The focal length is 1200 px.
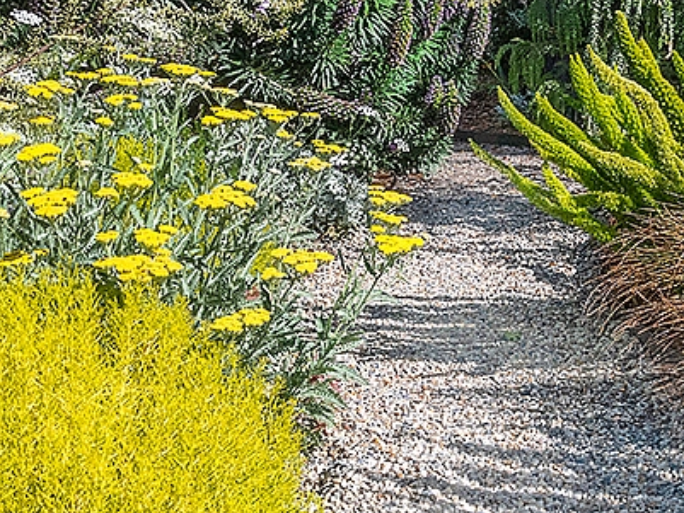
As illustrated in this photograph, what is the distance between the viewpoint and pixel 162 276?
3.20 m

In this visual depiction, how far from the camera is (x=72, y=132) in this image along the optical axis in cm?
389

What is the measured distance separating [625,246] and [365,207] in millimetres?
1770

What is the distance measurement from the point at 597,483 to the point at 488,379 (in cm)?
90

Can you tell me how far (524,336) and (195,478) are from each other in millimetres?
2595

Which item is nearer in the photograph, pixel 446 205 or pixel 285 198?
pixel 285 198

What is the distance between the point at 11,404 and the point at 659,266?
8.87 feet

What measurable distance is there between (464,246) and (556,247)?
0.45 m

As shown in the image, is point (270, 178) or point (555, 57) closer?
point (270, 178)

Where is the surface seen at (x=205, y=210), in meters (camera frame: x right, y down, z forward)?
(-0.39, -0.13, 3.63)

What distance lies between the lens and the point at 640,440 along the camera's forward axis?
11.6 ft

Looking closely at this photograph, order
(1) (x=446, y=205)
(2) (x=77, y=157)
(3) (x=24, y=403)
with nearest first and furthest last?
(3) (x=24, y=403)
(2) (x=77, y=157)
(1) (x=446, y=205)

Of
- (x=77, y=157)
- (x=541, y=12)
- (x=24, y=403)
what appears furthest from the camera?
(x=541, y=12)

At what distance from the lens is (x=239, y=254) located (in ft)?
11.2

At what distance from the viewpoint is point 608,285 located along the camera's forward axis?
4577 mm

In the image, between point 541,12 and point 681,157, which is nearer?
point 681,157

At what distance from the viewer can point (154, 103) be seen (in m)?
4.88

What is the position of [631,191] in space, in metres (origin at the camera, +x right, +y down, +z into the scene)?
(1.13, -0.26, 4.59)

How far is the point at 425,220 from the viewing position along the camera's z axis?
630 cm

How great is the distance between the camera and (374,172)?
706cm

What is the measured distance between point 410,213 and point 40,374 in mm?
4380

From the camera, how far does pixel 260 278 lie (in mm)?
3510

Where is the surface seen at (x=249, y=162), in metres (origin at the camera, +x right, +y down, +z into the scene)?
(-0.35, -0.37, 4.83)
